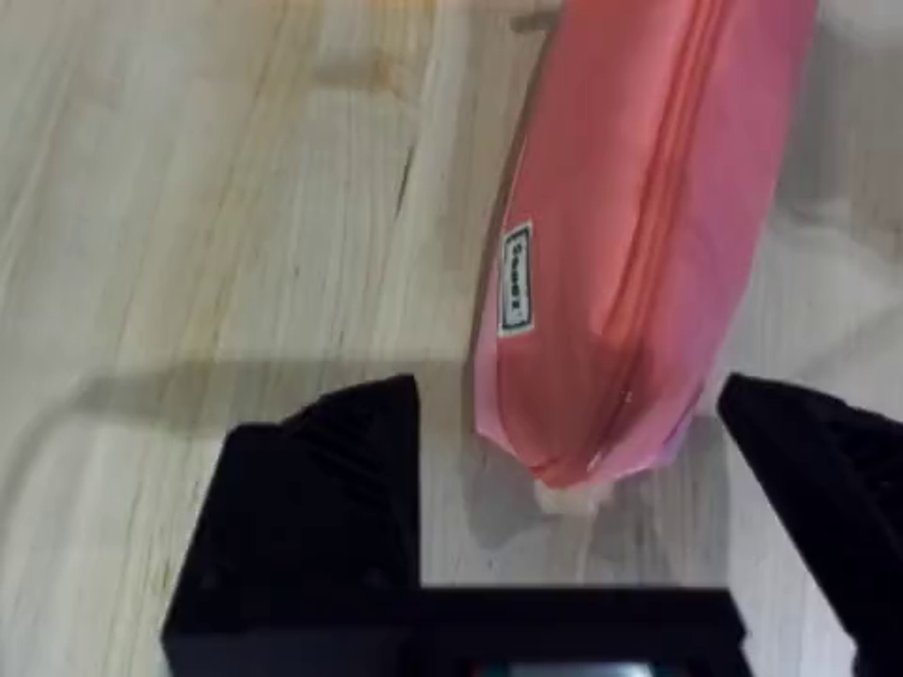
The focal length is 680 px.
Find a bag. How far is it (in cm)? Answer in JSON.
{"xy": [646, 224], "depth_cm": 18.7}
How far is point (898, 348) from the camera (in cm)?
28.5
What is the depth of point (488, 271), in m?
0.274
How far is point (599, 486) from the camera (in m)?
0.264
